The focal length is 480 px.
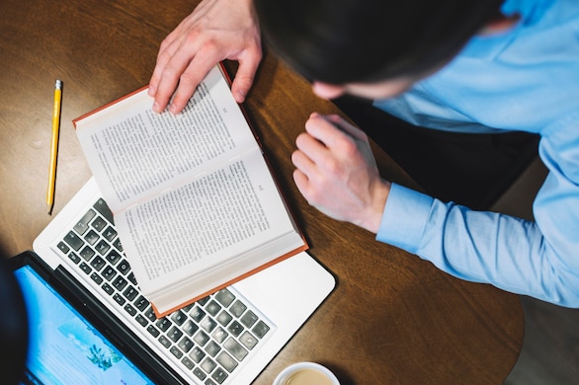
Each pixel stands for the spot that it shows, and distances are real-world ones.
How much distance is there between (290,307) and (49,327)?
36 cm

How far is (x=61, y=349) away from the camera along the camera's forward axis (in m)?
0.72

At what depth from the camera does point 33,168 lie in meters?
0.80

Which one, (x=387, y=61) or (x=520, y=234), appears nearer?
(x=387, y=61)

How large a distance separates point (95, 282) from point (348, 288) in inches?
15.8

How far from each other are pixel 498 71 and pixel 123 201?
1.95ft

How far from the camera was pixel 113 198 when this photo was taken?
29.9 inches

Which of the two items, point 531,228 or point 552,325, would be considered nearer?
point 531,228

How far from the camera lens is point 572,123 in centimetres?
65

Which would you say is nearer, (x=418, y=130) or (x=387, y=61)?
(x=387, y=61)

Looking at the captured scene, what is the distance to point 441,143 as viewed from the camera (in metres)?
0.96

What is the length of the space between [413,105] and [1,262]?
31.2 inches

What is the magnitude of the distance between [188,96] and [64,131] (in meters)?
0.22

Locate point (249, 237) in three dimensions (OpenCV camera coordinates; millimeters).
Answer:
(-60, 68, 726)

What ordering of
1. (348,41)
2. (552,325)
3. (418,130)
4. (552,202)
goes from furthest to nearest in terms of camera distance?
(552,325) → (418,130) → (552,202) → (348,41)

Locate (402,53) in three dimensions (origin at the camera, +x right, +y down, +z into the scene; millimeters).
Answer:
(95, -117, 404)

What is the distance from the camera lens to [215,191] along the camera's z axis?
0.75 meters

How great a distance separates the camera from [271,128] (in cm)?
79

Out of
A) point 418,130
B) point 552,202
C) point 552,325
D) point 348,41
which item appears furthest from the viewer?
point 552,325

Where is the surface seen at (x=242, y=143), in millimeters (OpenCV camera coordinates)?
(-74, -77, 756)

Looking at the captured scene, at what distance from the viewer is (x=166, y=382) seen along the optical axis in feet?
2.37

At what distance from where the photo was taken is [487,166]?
0.95 m

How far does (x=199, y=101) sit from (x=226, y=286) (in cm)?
30
